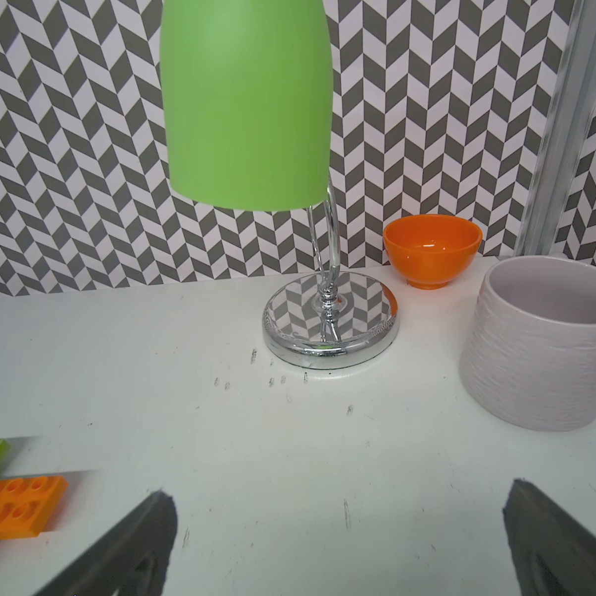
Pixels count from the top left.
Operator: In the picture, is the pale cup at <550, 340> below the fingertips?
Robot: No.
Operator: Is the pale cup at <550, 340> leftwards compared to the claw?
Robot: no
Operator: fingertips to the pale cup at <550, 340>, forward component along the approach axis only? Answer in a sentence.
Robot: The along-axis distance from the fingertips to the pale cup at <550, 340> works out to 4.5 in.
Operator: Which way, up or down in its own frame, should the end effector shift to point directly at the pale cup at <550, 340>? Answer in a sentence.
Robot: In the end effector's frame, pointing straight at the pale cup at <550, 340> requires the gripper to move down.
